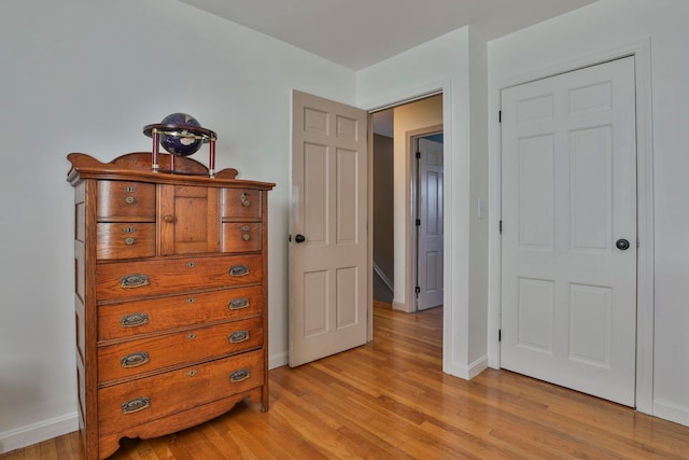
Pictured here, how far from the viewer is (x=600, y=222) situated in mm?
2260

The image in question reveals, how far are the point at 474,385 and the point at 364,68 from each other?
267 cm

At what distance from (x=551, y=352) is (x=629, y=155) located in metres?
1.33

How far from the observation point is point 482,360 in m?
2.69

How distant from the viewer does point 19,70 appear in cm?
176

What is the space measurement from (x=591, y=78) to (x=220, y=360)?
9.02 ft

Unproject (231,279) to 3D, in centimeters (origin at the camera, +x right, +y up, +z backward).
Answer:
(-60, -26, -195)

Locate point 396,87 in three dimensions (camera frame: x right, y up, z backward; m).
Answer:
(0.42, 1.16, -2.97)

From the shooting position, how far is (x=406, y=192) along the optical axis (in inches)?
174

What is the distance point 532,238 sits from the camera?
2.56 m

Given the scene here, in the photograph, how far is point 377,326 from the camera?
380 centimetres

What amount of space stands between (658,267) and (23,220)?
132 inches

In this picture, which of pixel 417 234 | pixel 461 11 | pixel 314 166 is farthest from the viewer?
pixel 417 234

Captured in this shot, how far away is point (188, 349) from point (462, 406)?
1.57 meters

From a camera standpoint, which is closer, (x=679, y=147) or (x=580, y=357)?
(x=679, y=147)

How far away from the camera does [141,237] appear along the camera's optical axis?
1665 millimetres

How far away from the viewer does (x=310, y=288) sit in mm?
2807

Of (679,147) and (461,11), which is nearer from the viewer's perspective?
(679,147)

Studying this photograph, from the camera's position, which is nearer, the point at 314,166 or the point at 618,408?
the point at 618,408

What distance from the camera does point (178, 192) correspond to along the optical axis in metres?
1.76

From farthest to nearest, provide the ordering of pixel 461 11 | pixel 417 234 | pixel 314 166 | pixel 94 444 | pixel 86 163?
pixel 417 234 → pixel 314 166 → pixel 461 11 → pixel 86 163 → pixel 94 444

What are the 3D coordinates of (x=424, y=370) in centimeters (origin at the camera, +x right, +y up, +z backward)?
(59, -103, -269)

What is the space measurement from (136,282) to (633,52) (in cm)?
293
